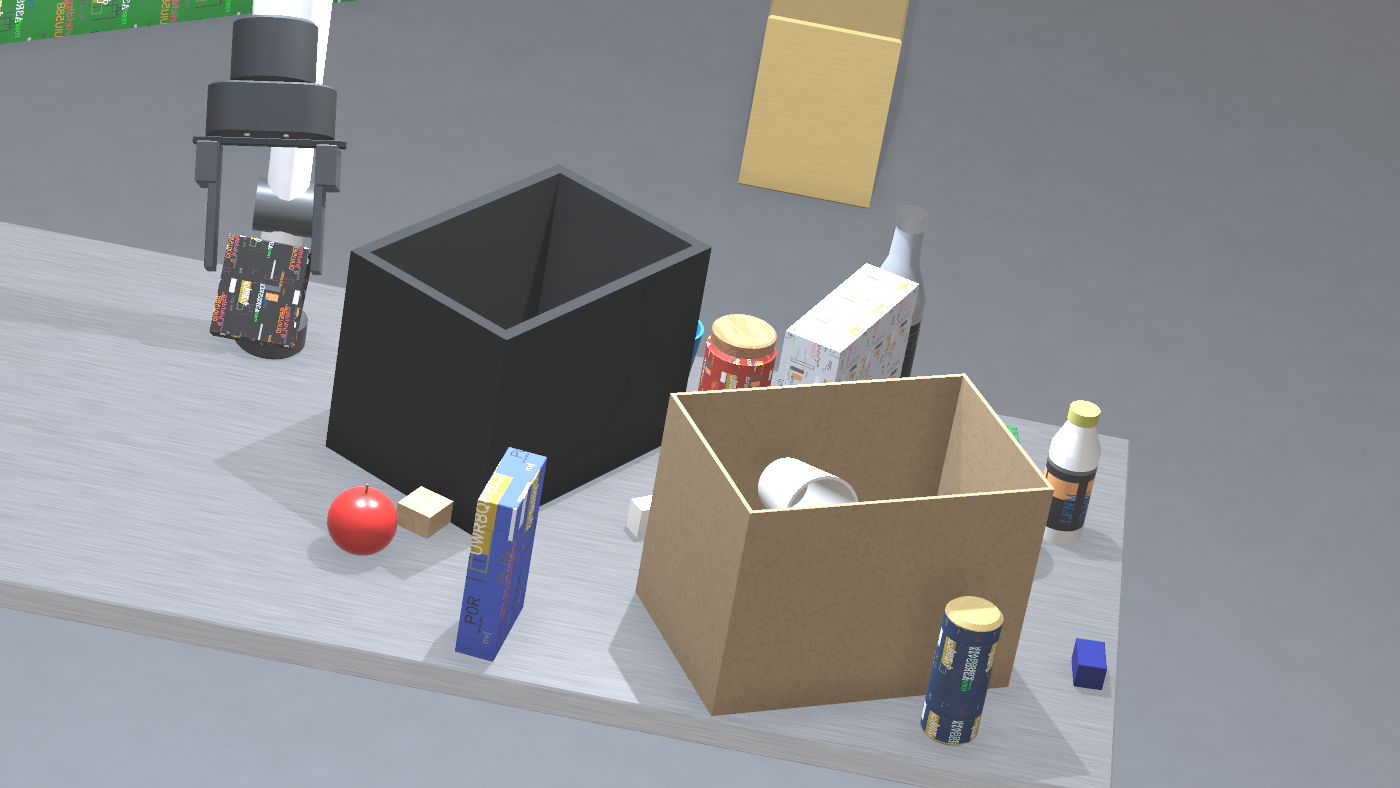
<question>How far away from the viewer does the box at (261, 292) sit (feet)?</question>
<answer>12.0 feet</answer>
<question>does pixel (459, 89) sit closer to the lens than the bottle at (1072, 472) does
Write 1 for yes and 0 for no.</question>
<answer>0</answer>
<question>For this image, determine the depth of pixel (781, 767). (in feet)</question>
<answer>17.3 feet</answer>
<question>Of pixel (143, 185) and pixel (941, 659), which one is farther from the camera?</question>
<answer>pixel (143, 185)</answer>
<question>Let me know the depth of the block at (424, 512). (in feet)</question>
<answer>13.1 feet</answer>
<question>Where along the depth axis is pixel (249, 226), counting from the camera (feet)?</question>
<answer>20.4 feet</answer>
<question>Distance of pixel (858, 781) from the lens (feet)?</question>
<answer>17.3 feet</answer>
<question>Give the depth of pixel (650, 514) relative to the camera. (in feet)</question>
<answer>12.9 feet</answer>
